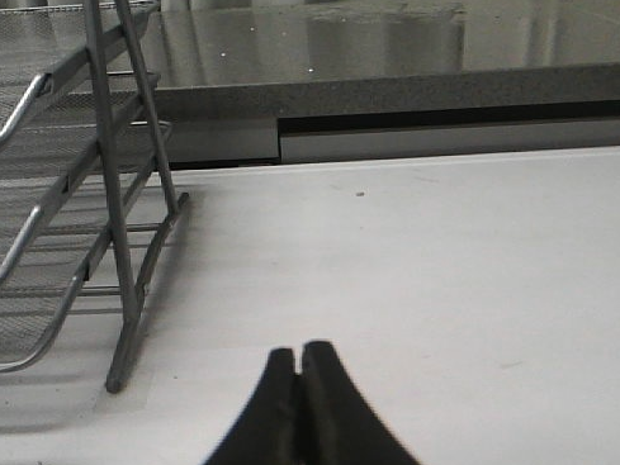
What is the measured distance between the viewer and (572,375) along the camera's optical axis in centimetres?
38.0

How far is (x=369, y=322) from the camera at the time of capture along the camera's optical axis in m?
0.435

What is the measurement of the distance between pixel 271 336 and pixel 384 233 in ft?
0.550

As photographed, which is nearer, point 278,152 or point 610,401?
point 610,401

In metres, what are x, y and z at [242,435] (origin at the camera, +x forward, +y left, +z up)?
(0.082, 0.009, -0.027)

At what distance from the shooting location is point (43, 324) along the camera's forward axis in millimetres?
371

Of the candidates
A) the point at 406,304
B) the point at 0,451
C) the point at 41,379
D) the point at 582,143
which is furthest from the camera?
the point at 582,143

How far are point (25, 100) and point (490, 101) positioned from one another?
0.486 metres

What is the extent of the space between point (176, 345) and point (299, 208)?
21.8 centimetres

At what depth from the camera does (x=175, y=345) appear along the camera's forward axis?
0.422m

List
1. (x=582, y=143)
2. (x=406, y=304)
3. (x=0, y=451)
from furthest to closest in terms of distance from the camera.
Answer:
1. (x=582, y=143)
2. (x=406, y=304)
3. (x=0, y=451)

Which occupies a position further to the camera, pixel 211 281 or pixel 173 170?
pixel 173 170

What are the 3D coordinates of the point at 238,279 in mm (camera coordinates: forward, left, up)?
(491, 56, -37)

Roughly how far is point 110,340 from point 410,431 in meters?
0.211

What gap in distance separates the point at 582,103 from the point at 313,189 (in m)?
0.311

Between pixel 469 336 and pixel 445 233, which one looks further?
pixel 445 233

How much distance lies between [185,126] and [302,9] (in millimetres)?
535

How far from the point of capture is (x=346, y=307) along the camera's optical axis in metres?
0.453

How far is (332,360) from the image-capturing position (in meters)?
0.106

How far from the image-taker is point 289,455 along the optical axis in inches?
3.10

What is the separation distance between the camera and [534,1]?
3.430ft

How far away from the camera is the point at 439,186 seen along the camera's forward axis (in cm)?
62.7

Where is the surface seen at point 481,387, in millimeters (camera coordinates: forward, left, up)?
(375, -101, -91)
